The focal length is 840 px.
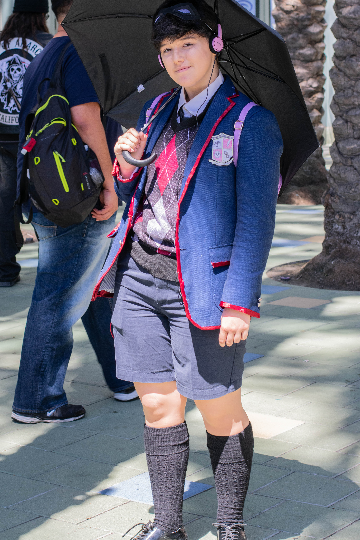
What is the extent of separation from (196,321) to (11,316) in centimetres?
379

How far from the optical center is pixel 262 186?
2.67m

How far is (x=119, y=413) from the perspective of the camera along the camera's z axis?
4.33m

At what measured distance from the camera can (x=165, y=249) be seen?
279 centimetres

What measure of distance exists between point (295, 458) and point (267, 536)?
2.32ft

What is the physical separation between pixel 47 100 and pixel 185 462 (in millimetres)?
1893

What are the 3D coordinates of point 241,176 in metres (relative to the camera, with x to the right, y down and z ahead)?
(0.20, -0.30, 2.68)

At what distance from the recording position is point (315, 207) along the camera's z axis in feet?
37.4

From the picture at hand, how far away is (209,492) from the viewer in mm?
3414

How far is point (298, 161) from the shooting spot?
2987 mm

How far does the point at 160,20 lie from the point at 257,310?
99 cm

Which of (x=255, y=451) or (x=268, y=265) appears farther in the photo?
(x=268, y=265)

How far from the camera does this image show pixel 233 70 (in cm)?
305

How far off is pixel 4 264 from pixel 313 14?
6115mm

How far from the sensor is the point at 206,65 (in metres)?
2.78

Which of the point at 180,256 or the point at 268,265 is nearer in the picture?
the point at 180,256

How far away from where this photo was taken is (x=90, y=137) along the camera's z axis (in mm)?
4008

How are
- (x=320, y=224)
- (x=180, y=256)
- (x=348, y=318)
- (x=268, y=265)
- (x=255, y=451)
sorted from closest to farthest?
(x=180, y=256)
(x=255, y=451)
(x=348, y=318)
(x=268, y=265)
(x=320, y=224)

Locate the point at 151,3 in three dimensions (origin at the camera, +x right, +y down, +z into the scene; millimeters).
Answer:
(-105, -999, 3152)

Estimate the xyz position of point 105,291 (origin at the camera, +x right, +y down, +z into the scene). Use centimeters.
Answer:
(-26, 7, 296)

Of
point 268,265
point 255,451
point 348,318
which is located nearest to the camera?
point 255,451

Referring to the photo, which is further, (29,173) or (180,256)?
(29,173)

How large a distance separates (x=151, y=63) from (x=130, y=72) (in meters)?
0.09
